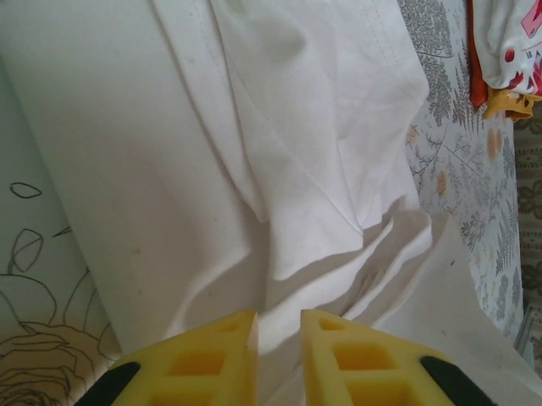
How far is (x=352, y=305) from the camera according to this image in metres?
0.162

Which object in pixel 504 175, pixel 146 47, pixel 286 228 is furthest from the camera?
pixel 504 175

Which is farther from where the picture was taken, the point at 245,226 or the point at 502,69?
the point at 502,69

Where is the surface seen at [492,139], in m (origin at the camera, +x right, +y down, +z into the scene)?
(0.265, -0.078, 0.396)

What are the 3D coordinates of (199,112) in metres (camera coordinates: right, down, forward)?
(-0.026, -0.031, 0.113)

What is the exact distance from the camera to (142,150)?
0.100m

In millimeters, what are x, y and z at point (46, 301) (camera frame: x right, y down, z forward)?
(-57, 25, 82)

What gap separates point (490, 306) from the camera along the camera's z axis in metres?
0.390

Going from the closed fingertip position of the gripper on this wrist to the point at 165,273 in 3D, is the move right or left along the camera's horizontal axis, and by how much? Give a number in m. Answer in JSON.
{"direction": "left", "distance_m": 0.036}

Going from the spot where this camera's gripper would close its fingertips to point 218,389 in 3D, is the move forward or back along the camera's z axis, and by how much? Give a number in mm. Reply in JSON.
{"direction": "back", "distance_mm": 37}

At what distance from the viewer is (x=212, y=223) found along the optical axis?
0.117 m

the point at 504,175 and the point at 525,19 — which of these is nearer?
the point at 525,19

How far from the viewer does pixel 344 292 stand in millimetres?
154

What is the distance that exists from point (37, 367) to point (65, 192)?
44 mm

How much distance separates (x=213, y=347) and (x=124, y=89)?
0.248 feet

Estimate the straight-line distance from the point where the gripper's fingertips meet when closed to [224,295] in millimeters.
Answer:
33

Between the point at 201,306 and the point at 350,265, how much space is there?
2.75 inches

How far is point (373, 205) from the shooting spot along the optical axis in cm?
18.4

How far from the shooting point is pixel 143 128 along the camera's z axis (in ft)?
0.327

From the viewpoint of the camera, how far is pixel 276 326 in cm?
12.5

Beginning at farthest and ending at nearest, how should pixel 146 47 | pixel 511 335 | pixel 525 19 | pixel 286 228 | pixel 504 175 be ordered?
1. pixel 511 335
2. pixel 504 175
3. pixel 525 19
4. pixel 286 228
5. pixel 146 47

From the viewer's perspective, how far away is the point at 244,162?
0.123 m

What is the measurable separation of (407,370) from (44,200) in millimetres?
91

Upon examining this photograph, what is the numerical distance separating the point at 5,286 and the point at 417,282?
0.599 feet

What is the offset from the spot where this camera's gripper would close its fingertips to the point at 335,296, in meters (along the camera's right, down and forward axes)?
(0.026, 0.007, 0.054)

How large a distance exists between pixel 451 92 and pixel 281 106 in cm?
24.2

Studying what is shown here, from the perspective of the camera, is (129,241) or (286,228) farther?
(286,228)
